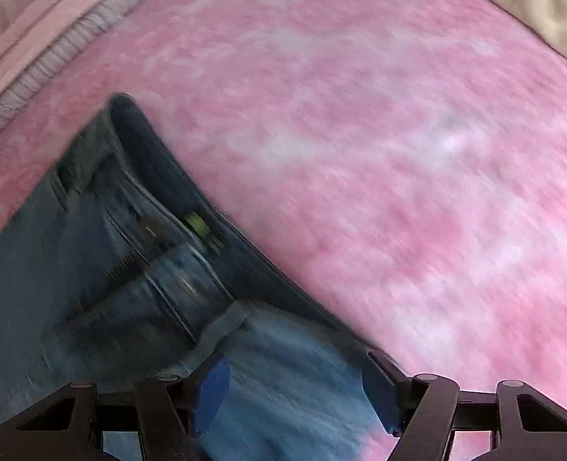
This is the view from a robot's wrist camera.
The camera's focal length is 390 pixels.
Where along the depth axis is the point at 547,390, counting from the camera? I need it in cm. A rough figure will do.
17
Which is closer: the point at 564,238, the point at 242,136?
point at 564,238
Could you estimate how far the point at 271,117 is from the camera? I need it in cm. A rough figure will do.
33
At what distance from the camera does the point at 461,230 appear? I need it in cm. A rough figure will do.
23
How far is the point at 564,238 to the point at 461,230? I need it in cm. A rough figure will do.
7
